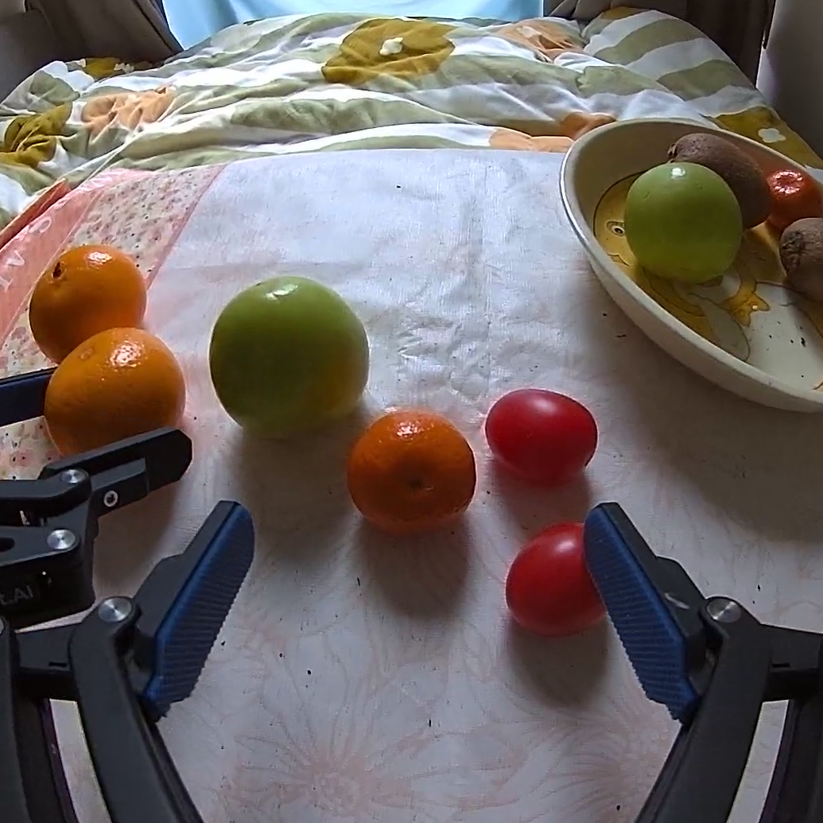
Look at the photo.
### Would the small mandarin at pixel (410, 472) turn out narrow enough for fingers spreading to 2 centimetres?
(a) Yes
(b) No
b

### So in this shot, is the red tomato at pixel (546, 580) right or left of the oval cream bowl at pixel (733, 382)?
(a) right
(b) left
b

### With the small mandarin at pixel (410, 472) as the goal, is the required motion of the oval cream bowl at pixel (733, 382) to the left or to the right in the image?
(a) left
(b) right
a

### Looking from the red tomato at pixel (546, 580) in the image, is the oval cream bowl at pixel (733, 382) up or down?
(a) down
(b) up
b

